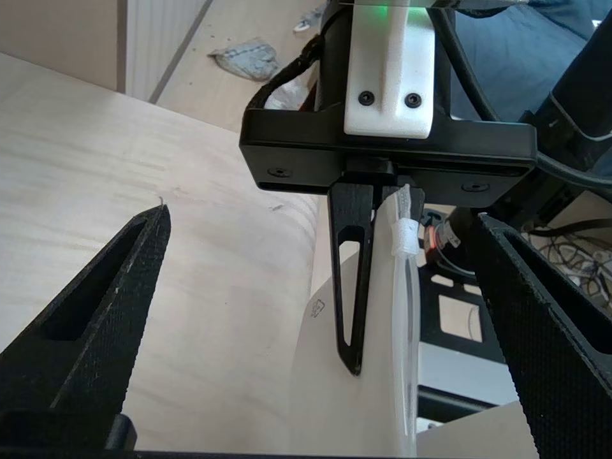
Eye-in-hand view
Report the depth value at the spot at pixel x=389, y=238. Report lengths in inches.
Roughly 5.6 in

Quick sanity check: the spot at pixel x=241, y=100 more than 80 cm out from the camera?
Yes

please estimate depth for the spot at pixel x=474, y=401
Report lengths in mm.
Roughly 450 mm

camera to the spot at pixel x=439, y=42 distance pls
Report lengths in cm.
Roughly 16.2 cm

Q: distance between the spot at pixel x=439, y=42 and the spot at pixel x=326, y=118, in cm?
Roughly 5.4 cm

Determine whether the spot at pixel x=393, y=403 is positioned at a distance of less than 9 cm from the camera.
No

